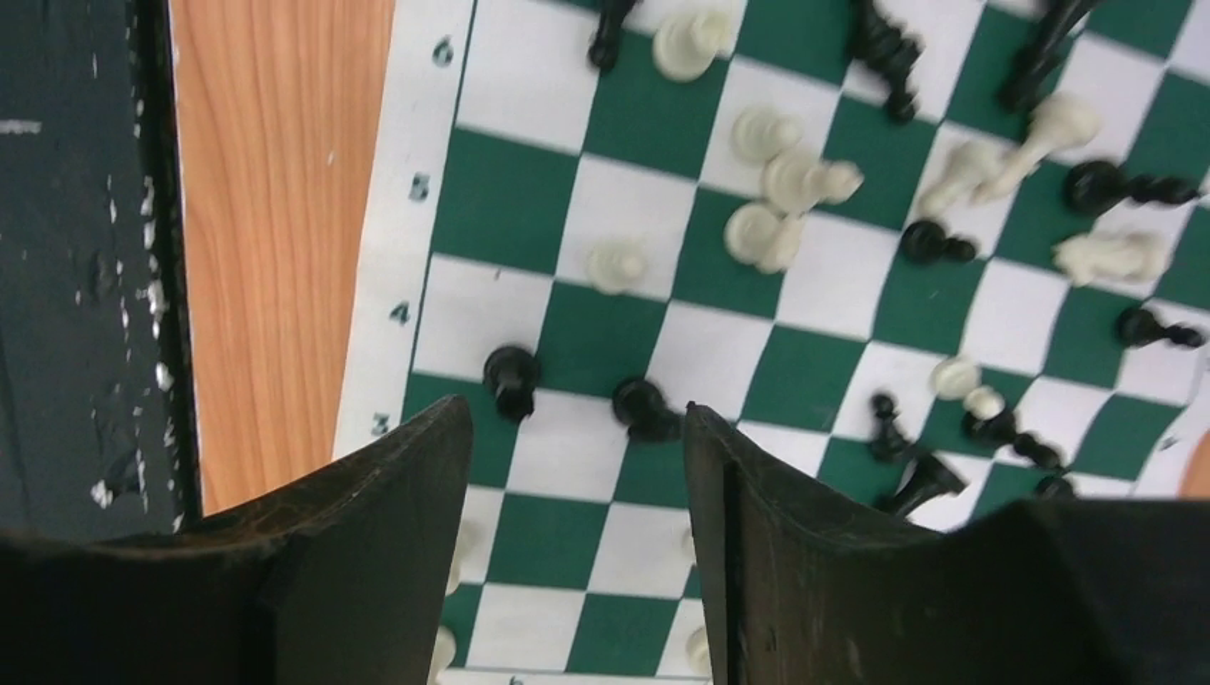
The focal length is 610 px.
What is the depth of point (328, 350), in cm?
18.2
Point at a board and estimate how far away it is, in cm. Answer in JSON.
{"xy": [544, 157], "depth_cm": 17.6}
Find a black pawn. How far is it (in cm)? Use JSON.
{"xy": [510, 367], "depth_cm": 18.9}
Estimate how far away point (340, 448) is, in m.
0.190
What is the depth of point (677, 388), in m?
0.204
